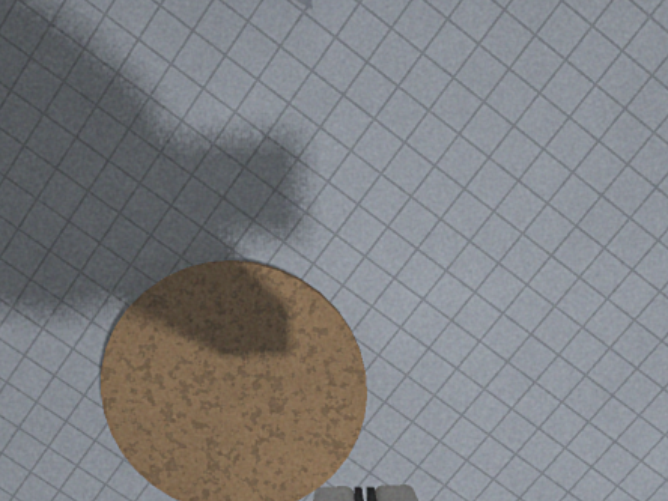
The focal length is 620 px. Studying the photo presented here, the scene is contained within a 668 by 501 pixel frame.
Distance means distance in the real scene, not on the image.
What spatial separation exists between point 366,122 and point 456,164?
33 millimetres

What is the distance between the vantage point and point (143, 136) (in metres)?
0.207

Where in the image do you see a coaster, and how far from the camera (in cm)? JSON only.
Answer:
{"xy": [233, 387], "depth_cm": 21.7}

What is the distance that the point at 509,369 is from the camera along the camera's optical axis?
221 millimetres

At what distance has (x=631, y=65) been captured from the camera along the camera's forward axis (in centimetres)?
20.6

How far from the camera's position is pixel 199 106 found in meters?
0.206

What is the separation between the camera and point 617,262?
0.216 metres

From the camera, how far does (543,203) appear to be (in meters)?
0.213

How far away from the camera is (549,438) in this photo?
226 mm

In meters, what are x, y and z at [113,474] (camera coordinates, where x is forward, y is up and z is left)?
(0.226, -0.084, 0.083)

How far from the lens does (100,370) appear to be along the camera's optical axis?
0.219 m

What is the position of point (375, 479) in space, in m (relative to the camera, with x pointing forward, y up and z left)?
(0.227, -0.085, -0.015)
